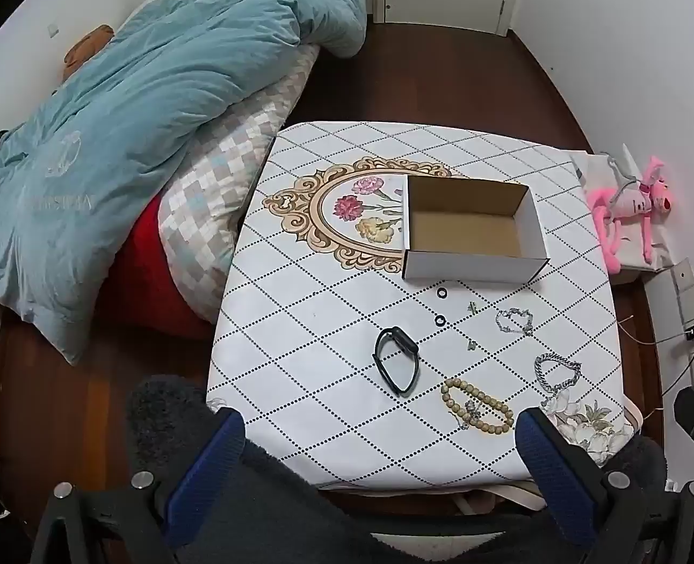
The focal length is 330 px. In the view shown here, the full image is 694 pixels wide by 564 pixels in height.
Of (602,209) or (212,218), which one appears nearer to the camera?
(212,218)

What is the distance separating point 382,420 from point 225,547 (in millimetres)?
228

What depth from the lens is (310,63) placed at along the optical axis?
2.583ft

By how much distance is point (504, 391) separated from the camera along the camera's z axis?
1.151ft

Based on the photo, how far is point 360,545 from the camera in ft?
0.85

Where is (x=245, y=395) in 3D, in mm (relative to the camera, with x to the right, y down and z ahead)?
(-128, 136, 377)

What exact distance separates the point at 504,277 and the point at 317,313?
9.78 inches

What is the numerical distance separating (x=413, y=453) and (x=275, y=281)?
0.28m

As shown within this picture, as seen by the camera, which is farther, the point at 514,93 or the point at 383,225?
the point at 514,93

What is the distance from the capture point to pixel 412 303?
1.351 ft

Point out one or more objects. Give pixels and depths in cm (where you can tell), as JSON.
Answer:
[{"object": "blue duvet", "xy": [133, 126], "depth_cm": 39.9}, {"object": "silver chain bracelet", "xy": [558, 371]}, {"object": "black watch band", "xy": [397, 360]}, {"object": "pink plush toy", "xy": [633, 207], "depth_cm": 67.1}, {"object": "beaded bracelet", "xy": [477, 405]}, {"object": "table", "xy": [322, 325], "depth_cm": 40.9}]

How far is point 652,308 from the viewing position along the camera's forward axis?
0.69 m

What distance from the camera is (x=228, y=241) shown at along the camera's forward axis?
507 mm

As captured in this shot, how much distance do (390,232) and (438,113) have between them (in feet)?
3.52

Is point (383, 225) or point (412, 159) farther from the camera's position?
point (412, 159)

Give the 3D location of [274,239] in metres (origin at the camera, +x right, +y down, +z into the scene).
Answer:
(-0.106, -0.062, 0.473)

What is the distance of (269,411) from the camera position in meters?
0.37

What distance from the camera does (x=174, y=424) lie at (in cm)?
32.9
